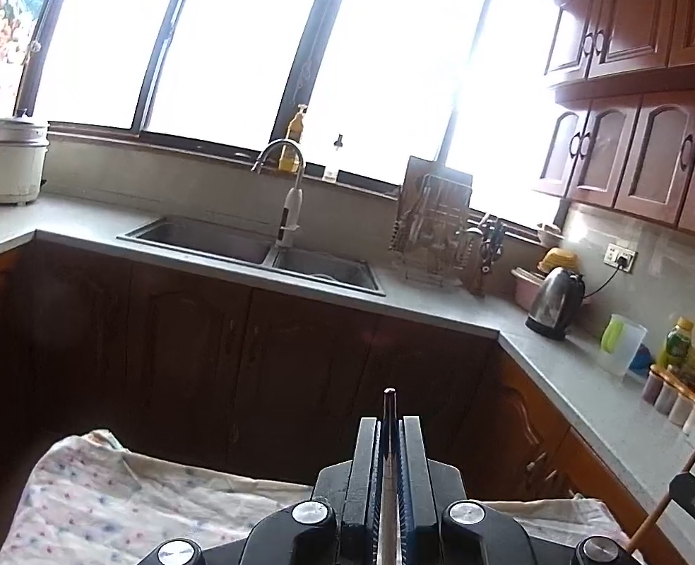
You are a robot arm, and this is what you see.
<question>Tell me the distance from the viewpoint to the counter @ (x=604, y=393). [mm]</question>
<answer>934 millimeters.</answer>
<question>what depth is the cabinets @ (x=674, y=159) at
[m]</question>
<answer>0.925 meters.</answer>
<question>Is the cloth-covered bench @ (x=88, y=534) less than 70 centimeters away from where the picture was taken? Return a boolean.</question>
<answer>True</answer>
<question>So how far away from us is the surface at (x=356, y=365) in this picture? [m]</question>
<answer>1.169 meters.</answer>
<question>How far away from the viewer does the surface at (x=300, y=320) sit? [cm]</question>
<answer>113.1 centimeters.</answer>
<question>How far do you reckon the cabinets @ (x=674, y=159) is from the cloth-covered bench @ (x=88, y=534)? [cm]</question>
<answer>143.7 centimeters.</answer>
